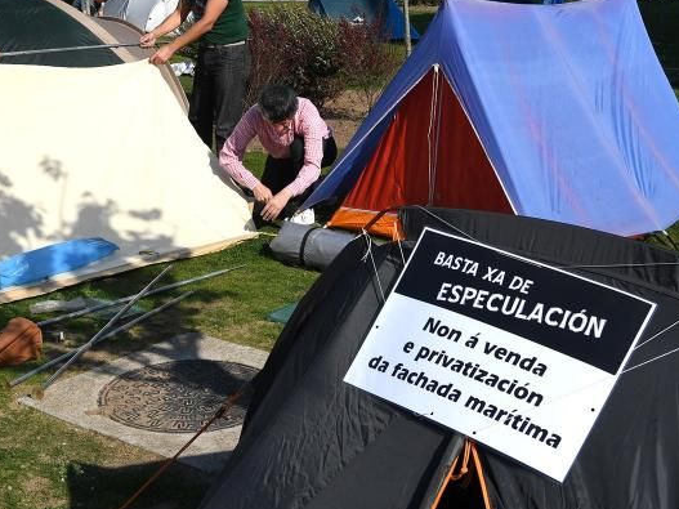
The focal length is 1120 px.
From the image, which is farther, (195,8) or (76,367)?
(195,8)

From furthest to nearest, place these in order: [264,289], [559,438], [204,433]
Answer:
[264,289], [204,433], [559,438]

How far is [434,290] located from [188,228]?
4.35 m

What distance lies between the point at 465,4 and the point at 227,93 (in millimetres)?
1894

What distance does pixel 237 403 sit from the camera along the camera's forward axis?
16.6ft

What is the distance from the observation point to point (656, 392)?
2838 millimetres

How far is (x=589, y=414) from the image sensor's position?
9.31ft

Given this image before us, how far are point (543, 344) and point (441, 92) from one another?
441 cm

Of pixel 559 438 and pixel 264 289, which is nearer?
pixel 559 438

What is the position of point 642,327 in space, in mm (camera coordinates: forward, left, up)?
(2847, -743, -178)

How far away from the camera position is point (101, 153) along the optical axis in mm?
7132

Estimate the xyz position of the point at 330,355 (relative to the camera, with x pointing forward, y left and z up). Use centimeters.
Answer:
(320, 3, -28)

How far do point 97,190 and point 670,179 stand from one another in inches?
161

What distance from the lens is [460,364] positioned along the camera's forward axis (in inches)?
118

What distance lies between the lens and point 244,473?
3.13 meters

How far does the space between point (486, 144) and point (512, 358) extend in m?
4.19

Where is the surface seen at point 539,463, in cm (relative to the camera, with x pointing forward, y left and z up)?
(287, -49, -52)

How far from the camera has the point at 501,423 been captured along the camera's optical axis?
9.55 ft

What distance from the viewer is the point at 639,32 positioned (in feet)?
28.6

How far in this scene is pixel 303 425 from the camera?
312 centimetres

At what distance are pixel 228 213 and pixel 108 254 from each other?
1107 mm

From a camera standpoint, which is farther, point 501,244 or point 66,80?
point 66,80

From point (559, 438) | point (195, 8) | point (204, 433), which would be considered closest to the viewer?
point (559, 438)
